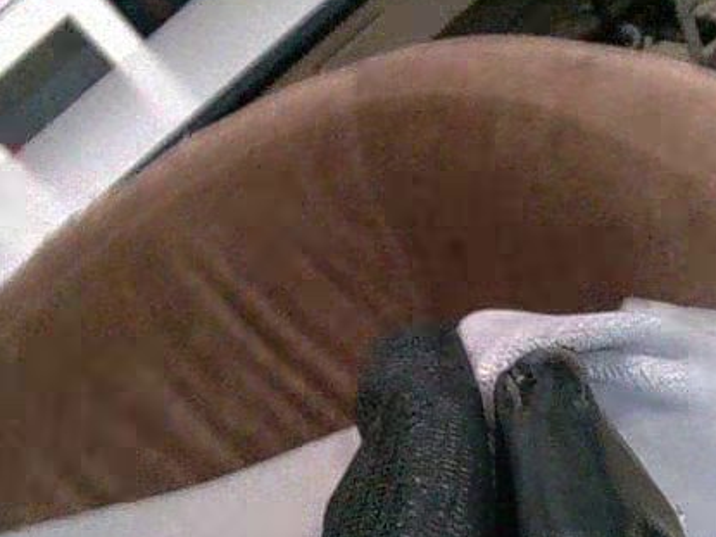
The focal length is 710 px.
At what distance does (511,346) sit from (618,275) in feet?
1.112

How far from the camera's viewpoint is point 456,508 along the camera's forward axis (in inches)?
2.35

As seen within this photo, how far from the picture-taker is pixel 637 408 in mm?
96

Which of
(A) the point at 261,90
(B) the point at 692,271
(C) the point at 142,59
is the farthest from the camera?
(C) the point at 142,59

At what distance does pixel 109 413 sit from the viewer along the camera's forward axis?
0.533 metres

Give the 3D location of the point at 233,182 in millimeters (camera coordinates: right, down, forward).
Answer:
(-91, -63, 539)

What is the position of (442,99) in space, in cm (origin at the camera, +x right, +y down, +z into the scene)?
(5.7, -11.1, 47.2)

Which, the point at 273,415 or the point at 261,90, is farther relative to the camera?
the point at 261,90

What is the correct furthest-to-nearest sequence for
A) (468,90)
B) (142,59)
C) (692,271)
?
(142,59) > (468,90) > (692,271)

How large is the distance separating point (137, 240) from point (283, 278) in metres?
0.119

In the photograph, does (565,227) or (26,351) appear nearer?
(565,227)

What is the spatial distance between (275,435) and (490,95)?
0.291 meters

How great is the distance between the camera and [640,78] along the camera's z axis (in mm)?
411

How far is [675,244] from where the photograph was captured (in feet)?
1.209

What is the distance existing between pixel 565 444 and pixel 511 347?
0.021m

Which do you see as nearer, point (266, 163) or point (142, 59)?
point (266, 163)

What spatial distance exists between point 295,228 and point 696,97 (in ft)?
0.914

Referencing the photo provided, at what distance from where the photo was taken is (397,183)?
1.598 ft

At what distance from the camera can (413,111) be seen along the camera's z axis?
0.484 meters

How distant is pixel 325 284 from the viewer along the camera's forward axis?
52.0cm

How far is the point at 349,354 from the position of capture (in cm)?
52.6

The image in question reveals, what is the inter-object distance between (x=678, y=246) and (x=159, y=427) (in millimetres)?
382

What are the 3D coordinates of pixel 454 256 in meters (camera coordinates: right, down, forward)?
(0.066, -0.008, 0.476)
